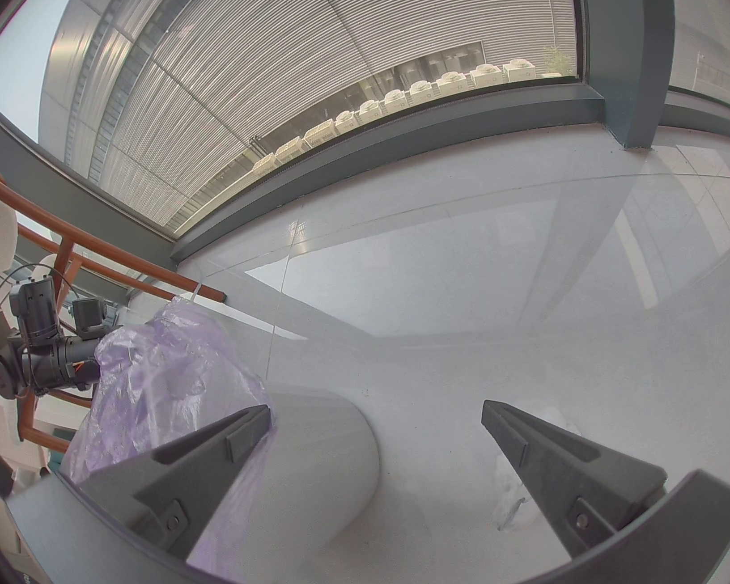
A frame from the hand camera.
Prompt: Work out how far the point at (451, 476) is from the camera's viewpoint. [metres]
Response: 0.196 m, roughly.

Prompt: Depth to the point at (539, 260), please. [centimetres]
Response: The depth is 22.7 cm.

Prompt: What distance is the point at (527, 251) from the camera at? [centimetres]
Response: 23.8 cm or so.

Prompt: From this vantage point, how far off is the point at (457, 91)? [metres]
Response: 0.329 m.

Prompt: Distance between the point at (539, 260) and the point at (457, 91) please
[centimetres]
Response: Roughly 35.4 cm.

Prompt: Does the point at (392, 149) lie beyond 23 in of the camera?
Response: no

